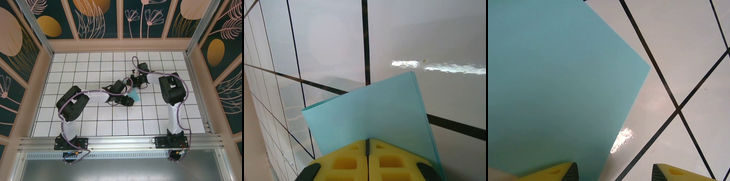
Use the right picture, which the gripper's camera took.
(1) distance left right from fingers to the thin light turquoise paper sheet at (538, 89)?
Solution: 38mm to the left or so.
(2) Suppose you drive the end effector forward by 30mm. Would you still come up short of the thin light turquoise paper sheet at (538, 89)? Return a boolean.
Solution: False
